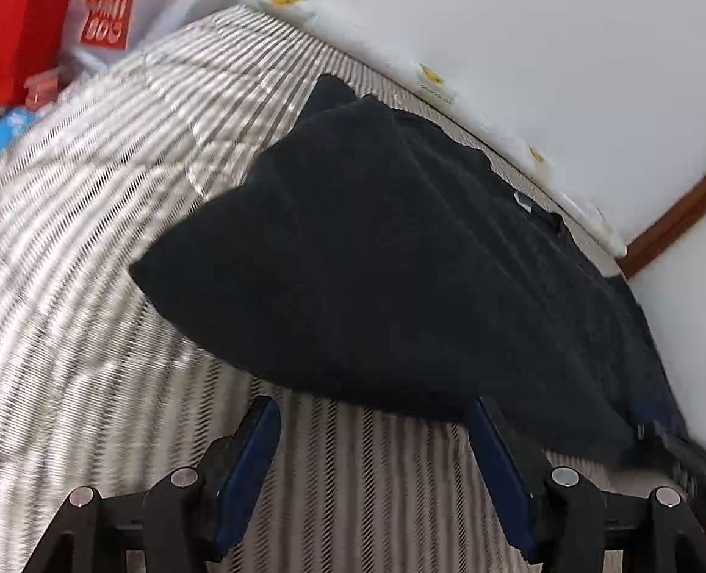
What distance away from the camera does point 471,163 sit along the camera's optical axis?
0.357 meters

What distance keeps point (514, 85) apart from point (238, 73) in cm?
47.4

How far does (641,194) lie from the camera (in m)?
0.639

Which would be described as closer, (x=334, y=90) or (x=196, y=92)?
(x=196, y=92)

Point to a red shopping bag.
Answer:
[8, 36]

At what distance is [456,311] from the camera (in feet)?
0.504

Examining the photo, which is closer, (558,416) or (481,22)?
(558,416)

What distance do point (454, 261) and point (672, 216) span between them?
2.785ft

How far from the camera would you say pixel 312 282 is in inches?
4.93

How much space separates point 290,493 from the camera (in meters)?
0.090

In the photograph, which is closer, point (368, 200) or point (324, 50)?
point (368, 200)

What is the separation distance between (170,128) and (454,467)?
19.9 centimetres

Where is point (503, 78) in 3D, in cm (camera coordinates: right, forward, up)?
(23.8, 50.8, 34.4)

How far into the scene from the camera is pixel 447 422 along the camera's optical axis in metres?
0.136

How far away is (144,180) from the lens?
131 mm

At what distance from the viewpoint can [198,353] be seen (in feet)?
0.332

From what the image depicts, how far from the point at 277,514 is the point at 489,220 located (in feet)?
0.758

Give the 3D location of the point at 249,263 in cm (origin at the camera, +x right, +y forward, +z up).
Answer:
(-3.3, 11.6, 0.8)
